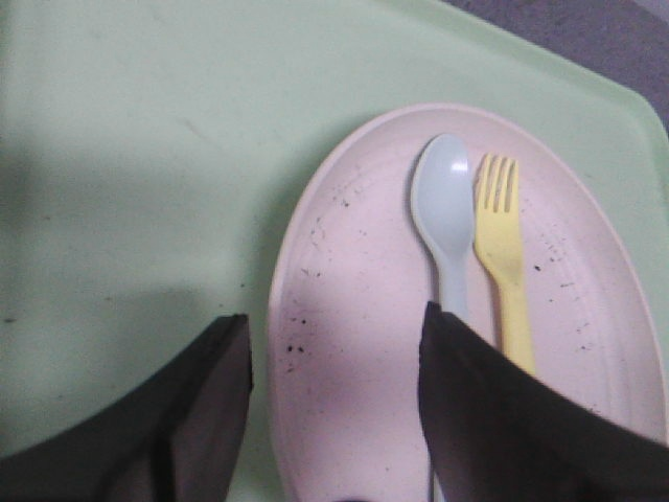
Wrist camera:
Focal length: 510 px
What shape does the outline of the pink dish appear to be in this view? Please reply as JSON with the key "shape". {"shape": "oval"}
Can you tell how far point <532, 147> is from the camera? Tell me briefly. Looking through the camera, point <532, 147> is about 0.244 metres away.
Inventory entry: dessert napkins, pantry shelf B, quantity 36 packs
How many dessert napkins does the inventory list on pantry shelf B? 36 packs
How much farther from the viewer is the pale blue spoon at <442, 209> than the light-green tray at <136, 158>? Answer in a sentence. In this image, the pale blue spoon at <442, 209> is behind the light-green tray at <136, 158> by roughly 0.056 metres.
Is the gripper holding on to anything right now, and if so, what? Nothing, it looks open and empty
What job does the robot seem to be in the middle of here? It seems to be arranging or picking up cutlery on a plate.
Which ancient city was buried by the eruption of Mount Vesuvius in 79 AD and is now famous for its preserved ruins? Pompeii
